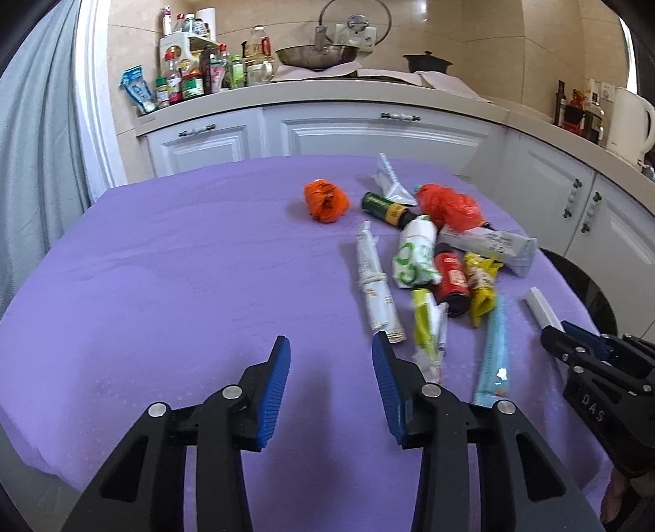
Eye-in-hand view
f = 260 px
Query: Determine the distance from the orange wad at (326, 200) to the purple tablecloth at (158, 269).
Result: 18.5 centimetres
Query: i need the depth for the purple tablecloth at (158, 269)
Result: 21.5 centimetres
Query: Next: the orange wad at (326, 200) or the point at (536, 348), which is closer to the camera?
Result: The point at (536, 348)
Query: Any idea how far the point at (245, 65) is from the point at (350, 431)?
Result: 103.0 centimetres
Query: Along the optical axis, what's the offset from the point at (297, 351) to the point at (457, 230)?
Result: 7.8 centimetres
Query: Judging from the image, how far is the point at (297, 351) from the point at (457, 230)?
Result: 18.7 centimetres
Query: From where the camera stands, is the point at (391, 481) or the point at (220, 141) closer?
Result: The point at (391, 481)
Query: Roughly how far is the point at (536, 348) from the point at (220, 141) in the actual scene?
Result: 80.8 centimetres
